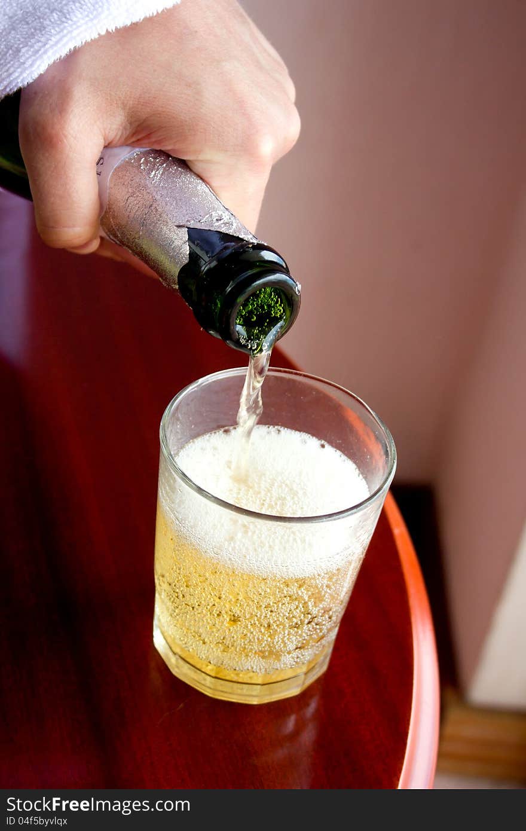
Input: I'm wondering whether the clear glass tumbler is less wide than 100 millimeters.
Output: yes
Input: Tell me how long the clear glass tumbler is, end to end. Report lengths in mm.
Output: 111 millimeters
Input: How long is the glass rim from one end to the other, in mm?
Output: 76 millimeters
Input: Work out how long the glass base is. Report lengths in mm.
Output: 53 millimeters
